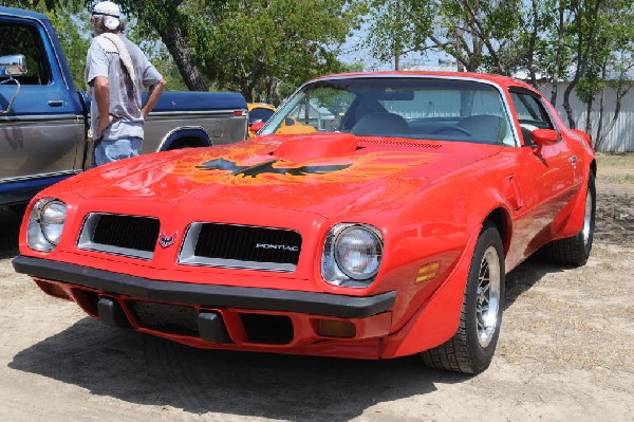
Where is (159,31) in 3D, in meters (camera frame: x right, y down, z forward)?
(-2.82, -3.21, 14.37)

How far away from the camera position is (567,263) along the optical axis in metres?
6.37

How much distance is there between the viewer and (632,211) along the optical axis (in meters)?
9.76

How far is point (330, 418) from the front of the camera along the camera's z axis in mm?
3287

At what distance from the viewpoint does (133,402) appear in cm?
342

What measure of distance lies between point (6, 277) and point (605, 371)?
4.02 meters

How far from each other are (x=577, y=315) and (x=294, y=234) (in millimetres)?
2501

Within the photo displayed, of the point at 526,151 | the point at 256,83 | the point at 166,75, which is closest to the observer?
the point at 526,151

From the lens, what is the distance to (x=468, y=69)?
23266mm

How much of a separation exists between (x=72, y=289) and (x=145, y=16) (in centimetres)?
1101

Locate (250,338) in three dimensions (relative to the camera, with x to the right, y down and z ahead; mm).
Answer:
(-268, 519, 3262)

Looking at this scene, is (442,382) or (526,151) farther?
(526,151)

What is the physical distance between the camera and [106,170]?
410 cm

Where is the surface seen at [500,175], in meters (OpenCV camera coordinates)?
(0.93, -0.18, 4.08)

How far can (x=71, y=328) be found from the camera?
449cm

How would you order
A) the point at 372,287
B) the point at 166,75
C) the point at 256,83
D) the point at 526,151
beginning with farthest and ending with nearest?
the point at 166,75 → the point at 256,83 → the point at 526,151 → the point at 372,287

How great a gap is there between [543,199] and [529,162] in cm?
29

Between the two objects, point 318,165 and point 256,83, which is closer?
point 318,165

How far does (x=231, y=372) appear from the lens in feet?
12.5

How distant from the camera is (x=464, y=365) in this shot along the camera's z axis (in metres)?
3.68

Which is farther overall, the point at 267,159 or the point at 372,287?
the point at 267,159

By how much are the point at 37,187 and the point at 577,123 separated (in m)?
29.8

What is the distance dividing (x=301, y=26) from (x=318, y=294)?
1117 inches
